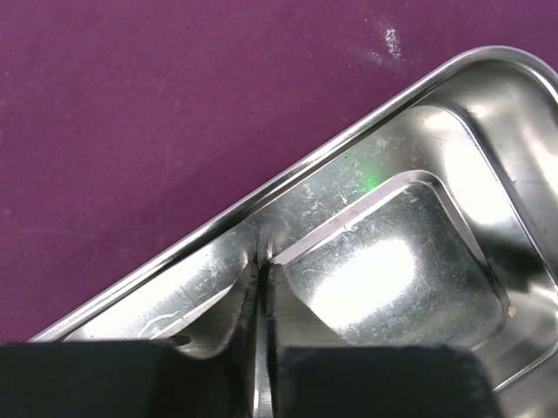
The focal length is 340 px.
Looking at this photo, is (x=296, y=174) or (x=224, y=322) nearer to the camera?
(x=224, y=322)

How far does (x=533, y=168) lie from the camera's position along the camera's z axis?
146mm

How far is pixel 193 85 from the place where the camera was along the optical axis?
0.443 ft

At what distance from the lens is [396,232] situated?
15.0 centimetres

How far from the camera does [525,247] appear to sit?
0.155 m

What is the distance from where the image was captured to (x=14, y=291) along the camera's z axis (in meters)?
0.140

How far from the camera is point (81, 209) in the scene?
13.8 cm

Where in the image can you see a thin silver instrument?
[261, 394]

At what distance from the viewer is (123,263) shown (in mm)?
142

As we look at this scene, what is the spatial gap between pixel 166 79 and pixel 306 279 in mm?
100

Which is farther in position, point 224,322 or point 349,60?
point 349,60

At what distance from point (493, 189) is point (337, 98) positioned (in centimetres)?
8.1

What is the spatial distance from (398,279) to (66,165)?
5.82 inches

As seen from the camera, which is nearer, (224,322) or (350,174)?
(224,322)

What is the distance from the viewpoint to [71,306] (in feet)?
0.466

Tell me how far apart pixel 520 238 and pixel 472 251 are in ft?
0.077

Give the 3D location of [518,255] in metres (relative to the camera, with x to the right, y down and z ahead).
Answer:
(0.108, 0.020, 0.156)

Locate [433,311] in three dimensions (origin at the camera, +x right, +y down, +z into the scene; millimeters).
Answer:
(69, 46, 156)
